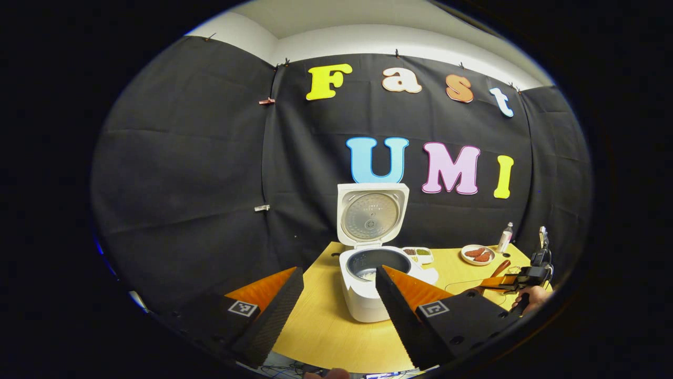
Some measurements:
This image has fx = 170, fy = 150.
the point at (313, 272) depth from viewpoint:
0.633 m
the point at (313, 272) / the point at (253, 196) distance:
0.554 m
the point at (448, 219) range from camera:
0.782 m
depth to the point at (423, 101):
0.726 m
